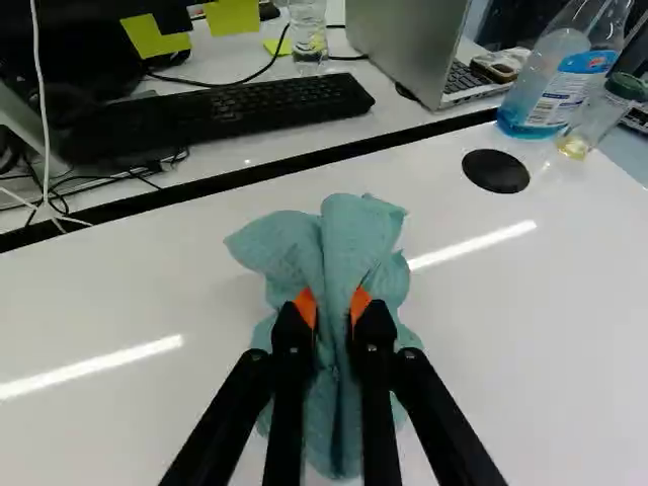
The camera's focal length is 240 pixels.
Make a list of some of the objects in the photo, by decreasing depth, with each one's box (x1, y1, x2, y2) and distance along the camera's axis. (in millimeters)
- yellow sticky note: [263, 37, 292, 57], 520 mm
- black keyboard: [443, 60, 493, 94], 424 mm
- clear plastic water bottle: [289, 0, 328, 75], 388 mm
- silver laptop: [345, 0, 510, 110], 358 mm
- black keyboard: [60, 73, 375, 164], 328 mm
- yellow sticky note: [120, 14, 191, 59], 317 mm
- clear plastic water bottle: [497, 0, 633, 139], 277 mm

